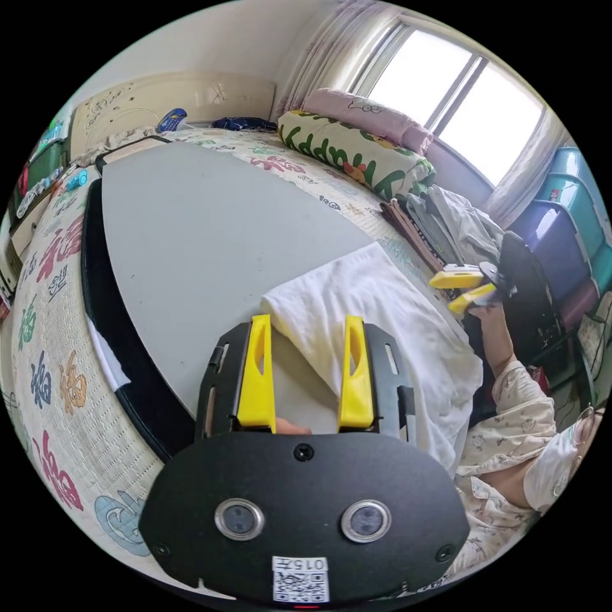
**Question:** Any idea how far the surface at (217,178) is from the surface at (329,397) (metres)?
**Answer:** From the surface at (217,178) to the surface at (329,397) it is 0.817 metres.

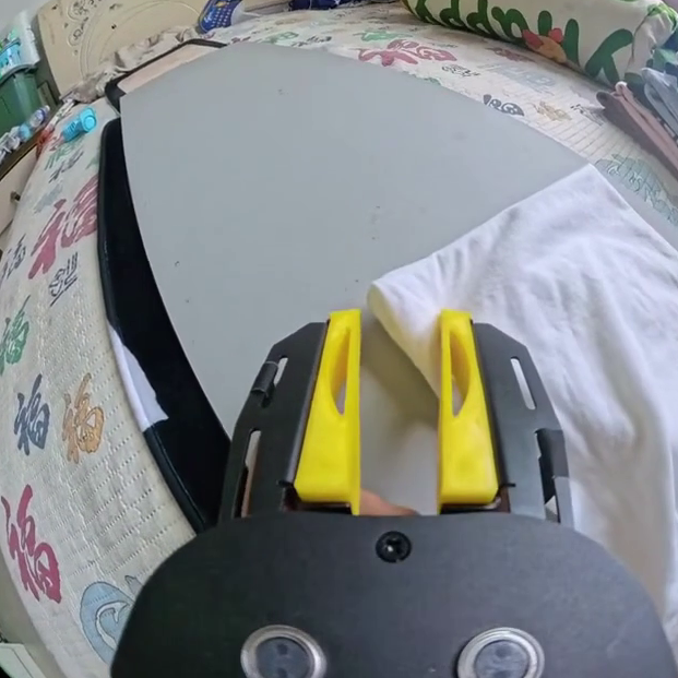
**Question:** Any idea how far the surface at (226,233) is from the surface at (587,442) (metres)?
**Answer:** From the surface at (226,233) to the surface at (587,442) it is 0.498 metres.

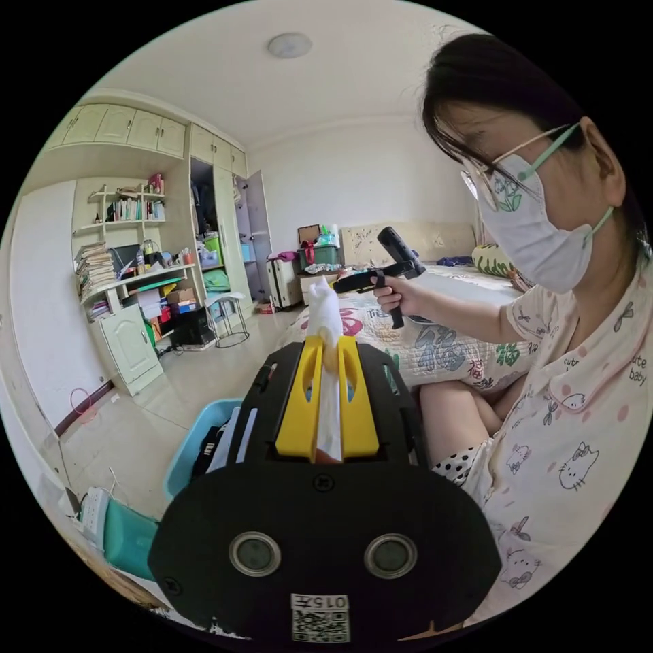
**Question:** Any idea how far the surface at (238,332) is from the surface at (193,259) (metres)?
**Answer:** From the surface at (238,332) to the surface at (193,259) it is 1.602 metres.

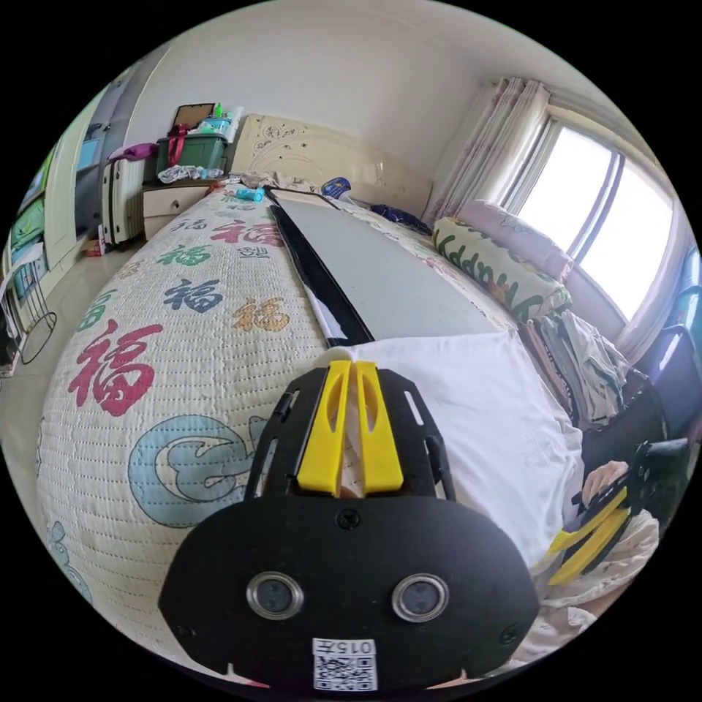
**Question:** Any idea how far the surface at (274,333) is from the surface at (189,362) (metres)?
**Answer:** From the surface at (274,333) to the surface at (189,362) it is 0.150 metres.

